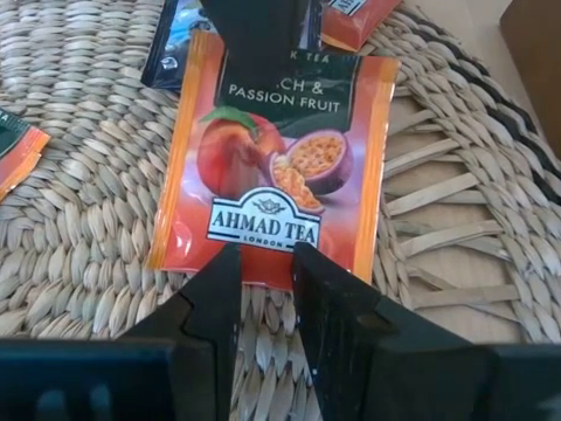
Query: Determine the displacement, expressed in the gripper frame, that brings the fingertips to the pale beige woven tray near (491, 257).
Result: Right: 6.5 centimetres; up: 0.5 centimetres; forward: 0.1 centimetres.
